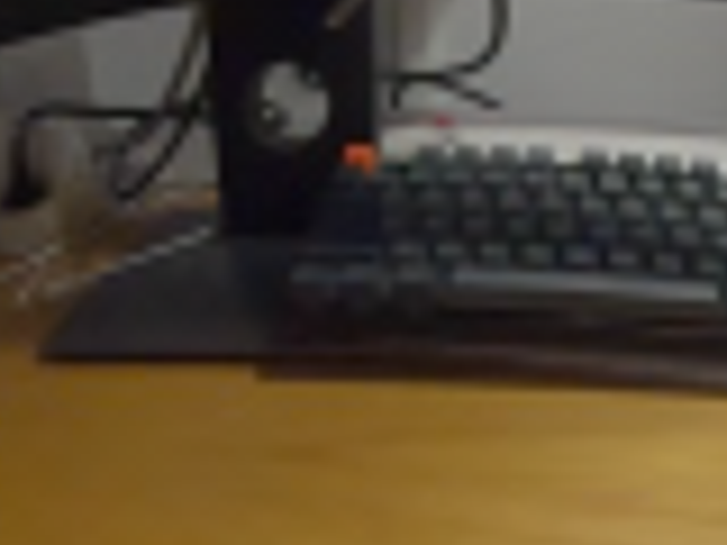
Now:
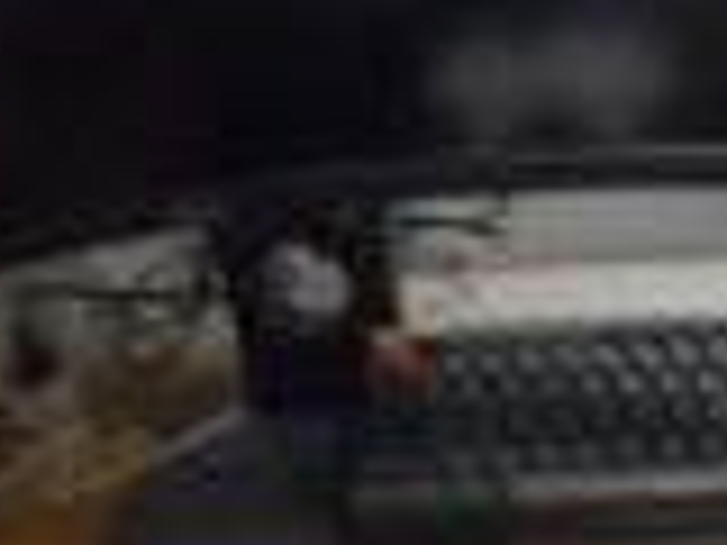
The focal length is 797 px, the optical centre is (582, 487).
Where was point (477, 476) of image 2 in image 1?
[420, 264]
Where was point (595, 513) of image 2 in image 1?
[536, 309]
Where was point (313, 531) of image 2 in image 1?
[253, 324]
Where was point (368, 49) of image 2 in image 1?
out of view
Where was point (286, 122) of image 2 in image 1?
out of view
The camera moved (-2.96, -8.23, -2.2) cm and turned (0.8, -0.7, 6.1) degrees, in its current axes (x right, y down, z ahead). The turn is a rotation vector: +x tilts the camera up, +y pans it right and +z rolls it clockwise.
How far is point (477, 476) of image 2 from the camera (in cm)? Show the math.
Match in image 1: (420, 264)
Lens distortion: too large to triangulate
Estimated depth ~ 36.7 cm
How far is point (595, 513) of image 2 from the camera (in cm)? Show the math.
Match in image 1: (536, 309)
Lens distortion: small
Without the rotation = (536, 309) rotated by (-0.8, 0.7, -6.1) degrees = (528, 326)
Disparity in y = 326 - 513 = -187 px
Pixels from centre = 326 - 487 = -161 px
Depth = (focal length * move down - pixels from centre * move ahead) / disparity = (797 * (-8.23) - (-161) * (-2.2)) / (-187) = (-6559.31 - 354.2) / (-187) = -6913.51 / (-187) = 37.0 cm
